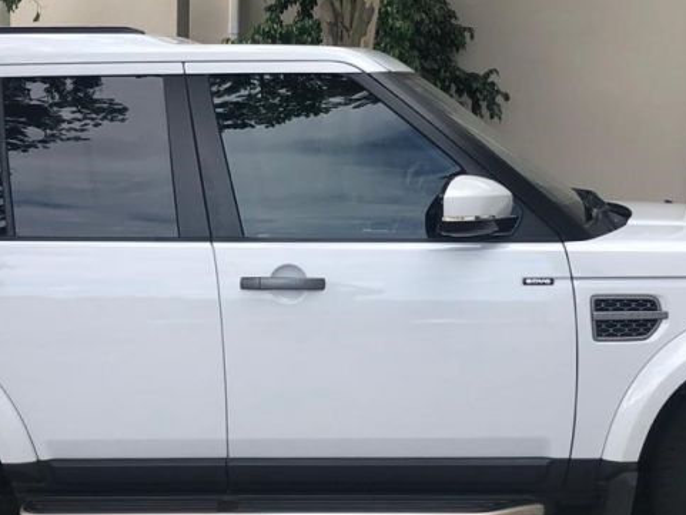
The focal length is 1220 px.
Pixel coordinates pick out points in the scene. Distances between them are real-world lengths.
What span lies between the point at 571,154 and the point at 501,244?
6.19 meters

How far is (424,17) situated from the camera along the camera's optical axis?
29.8 ft

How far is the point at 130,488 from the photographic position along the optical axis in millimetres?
4124

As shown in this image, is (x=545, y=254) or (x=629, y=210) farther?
(x=629, y=210)

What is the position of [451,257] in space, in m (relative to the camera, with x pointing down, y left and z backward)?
(0.00, -0.36, -4.07)

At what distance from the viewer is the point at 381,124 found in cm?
420

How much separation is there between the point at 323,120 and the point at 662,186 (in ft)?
21.1

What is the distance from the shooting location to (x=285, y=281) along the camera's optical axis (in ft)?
13.2

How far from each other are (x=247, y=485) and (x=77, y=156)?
1272 mm

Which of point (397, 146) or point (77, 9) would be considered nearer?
point (397, 146)

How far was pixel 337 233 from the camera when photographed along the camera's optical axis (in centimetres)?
412

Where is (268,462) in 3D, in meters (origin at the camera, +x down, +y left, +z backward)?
(0.69, 0.25, -4.08)

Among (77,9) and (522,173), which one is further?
(77,9)

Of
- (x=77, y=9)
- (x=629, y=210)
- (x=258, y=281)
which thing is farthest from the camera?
(x=77, y=9)

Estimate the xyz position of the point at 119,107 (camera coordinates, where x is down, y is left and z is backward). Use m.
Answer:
(-0.52, 0.77, -4.20)

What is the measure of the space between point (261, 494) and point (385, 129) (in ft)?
4.32

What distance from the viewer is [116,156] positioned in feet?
13.7

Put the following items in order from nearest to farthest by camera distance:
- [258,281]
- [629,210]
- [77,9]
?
[258,281] < [629,210] < [77,9]

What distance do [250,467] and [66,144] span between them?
4.18 feet

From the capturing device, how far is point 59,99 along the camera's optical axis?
420 cm

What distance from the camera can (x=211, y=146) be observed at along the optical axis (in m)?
4.17

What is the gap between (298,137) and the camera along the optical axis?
419 centimetres

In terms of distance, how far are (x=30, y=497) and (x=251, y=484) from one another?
0.77 metres
